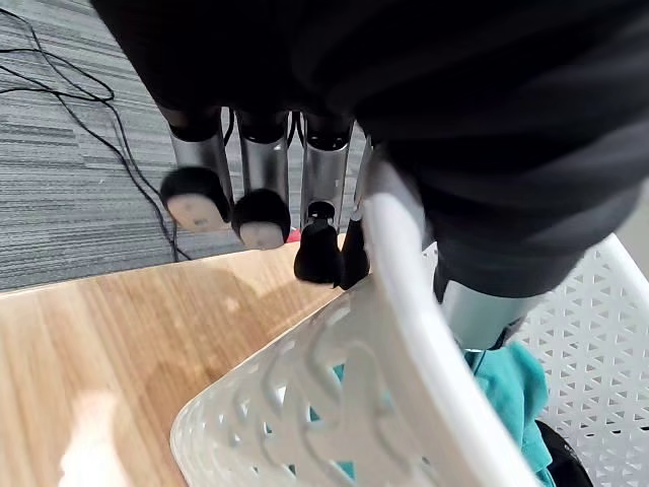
What's the depth of point x=316, y=341 in this frame in mm?
About 67 mm.

Estimate depth: point x=216, y=166. (Unit: mm)
About 112 mm.

Say which is nearer to the lens: point x=510, y=111 or point x=234, y=390.
Point x=510, y=111.

Please report the distance between the lens and point x=378, y=340. (Unit: mm)
About 51 mm.

Of the two, point x=629, y=470 and point x=372, y=138, which is closest to the camera?
Point x=372, y=138.

